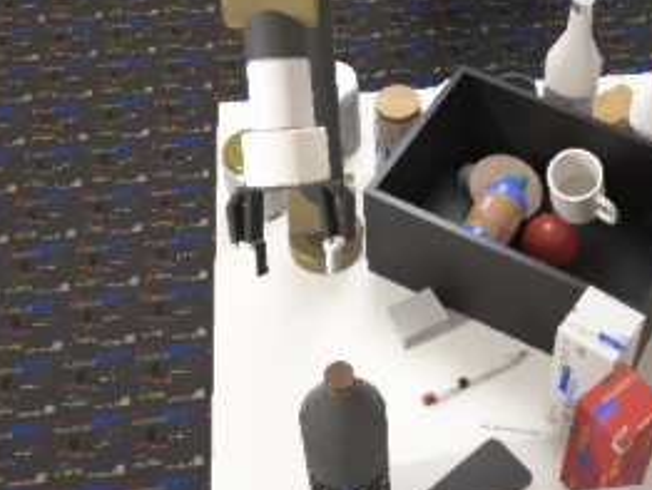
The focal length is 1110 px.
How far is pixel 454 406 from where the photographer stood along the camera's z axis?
1.39 metres

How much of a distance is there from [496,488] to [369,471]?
22.7 cm

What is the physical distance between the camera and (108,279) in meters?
2.67

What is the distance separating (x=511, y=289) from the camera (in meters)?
1.36

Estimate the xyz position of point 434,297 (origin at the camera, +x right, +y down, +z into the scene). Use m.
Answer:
(0.141, 0.068, 1.452)

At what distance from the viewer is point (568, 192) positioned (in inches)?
57.68

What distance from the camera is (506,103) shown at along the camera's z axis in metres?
1.50

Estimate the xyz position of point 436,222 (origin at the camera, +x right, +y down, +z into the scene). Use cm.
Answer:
(13.5, -2.7, 134.8)

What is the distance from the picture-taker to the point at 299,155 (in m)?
1.05

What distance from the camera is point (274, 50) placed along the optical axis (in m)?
1.04

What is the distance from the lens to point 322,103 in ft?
4.31

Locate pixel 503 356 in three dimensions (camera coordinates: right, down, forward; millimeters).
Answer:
(226, 143, 1409)

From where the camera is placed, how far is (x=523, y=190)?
4.750ft
